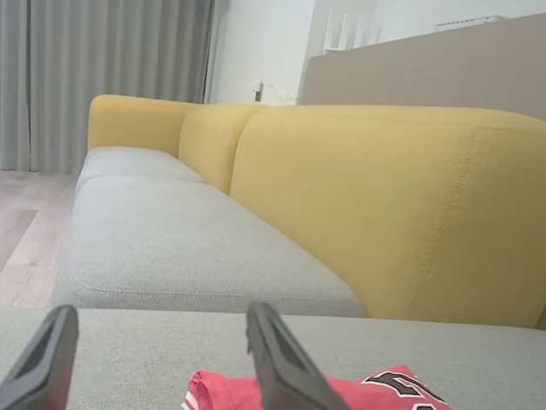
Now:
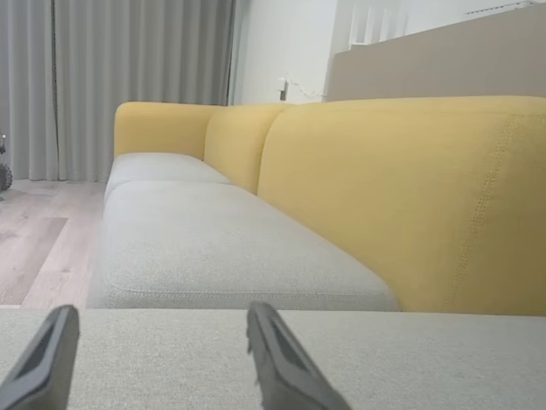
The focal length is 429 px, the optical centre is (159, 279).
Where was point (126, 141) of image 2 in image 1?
[100, 134]
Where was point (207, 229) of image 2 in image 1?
[177, 228]
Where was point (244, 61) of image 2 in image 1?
[221, 60]
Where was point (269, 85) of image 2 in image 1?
[244, 85]
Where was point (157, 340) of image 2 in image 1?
[119, 343]
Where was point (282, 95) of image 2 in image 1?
[257, 95]
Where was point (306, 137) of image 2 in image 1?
[279, 139]
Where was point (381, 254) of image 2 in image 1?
[347, 259]
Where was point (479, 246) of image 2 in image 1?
[442, 255]
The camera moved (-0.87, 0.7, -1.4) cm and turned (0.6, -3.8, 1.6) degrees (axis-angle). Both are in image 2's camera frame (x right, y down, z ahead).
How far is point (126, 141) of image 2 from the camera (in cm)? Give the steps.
Match in image 1: (100, 134)
Lens distortion: small
Without the rotation = (100, 134) rotated by (-0.6, 3.8, -1.6) degrees = (125, 141)
Parallax in x = 125 - 126 = -1 px, too small to triangulate
Depth ~ 289.8 cm
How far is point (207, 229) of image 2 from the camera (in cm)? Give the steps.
Match in image 1: (177, 228)
Lens distortion: small
Without the rotation = (177, 228) rotated by (-0.6, 3.8, -1.6) degrees = (204, 231)
Parallax in x = 204 - 207 = -3 px, too small to triangulate
Depth ~ 95.8 cm
